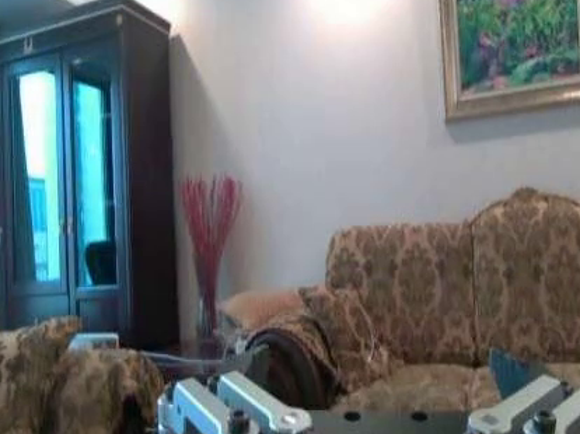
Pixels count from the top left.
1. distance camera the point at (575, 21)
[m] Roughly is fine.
2.12 m.
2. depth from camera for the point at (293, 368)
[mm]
Somewhere near 1762 mm.
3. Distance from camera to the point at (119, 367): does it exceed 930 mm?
yes
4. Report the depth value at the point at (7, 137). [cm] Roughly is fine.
Looks like 332 cm.
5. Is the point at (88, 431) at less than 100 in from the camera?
yes
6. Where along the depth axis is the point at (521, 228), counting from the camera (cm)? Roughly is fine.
Its depth is about 199 cm.
